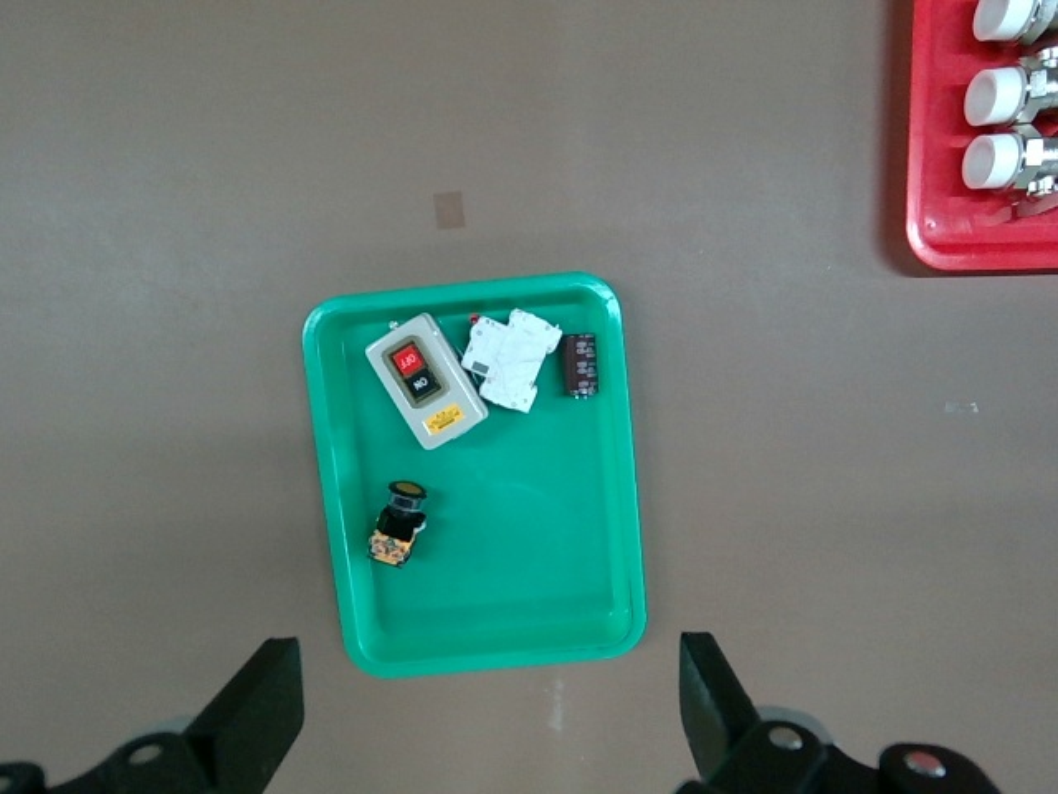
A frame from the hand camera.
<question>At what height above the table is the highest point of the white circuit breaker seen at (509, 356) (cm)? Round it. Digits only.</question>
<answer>4</answer>
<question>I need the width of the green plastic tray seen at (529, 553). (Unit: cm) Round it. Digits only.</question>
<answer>26</answer>
